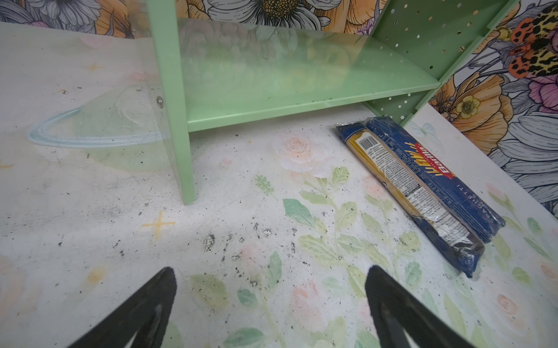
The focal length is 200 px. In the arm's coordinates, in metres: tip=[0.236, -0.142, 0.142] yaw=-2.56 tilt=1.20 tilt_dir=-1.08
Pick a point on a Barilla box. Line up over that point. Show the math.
Barilla box: at (466, 206)
Going straight down, the gripper lands at: (236, 317)
Error right in the picture ≈ 0.359 m
Error up in the picture ≈ 0.145 m
Picture right, in the arm's axes = (cos(yaw), sin(yaw)) = (cos(-2.56), sin(-2.56)) = (-0.836, -0.549)
Picture up, in the arm's axes = (-sin(yaw), cos(yaw)) = (0.549, -0.836)
Move = error right × picture right + error up × picture up = 0.359 × (-0.836, -0.549) + 0.145 × (0.549, -0.836) = (-0.221, -0.318) m
Target = tip + move = (0.236, -0.142) + (-0.221, -0.318) = (0.015, -0.460) m
Length of the move = √((-0.221)² + (-0.318)²) = 0.387 m
Lined up to begin with (within 0.02 m)? 0.387 ≥ 0.02, so no
